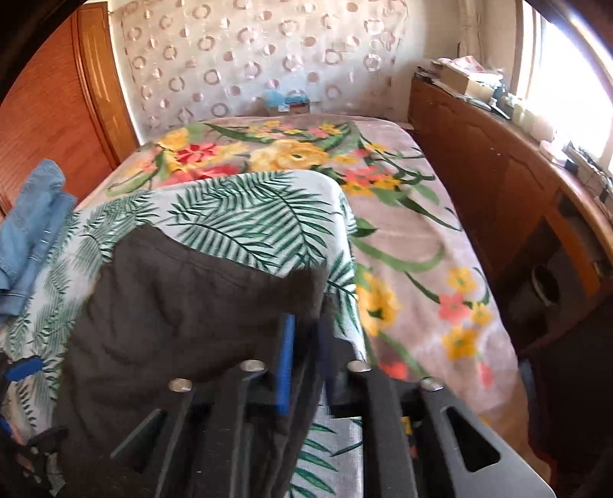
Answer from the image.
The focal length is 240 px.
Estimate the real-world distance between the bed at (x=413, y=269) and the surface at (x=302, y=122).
93.9 cm.
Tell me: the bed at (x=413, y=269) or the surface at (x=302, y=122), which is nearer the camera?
The bed at (x=413, y=269).
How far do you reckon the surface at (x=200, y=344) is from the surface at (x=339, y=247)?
13.9 cm.
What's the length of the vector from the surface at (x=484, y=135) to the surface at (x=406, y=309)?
107.9 cm.
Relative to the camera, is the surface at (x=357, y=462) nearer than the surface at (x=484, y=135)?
Yes.
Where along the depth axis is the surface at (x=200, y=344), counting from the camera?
14.8 cm.
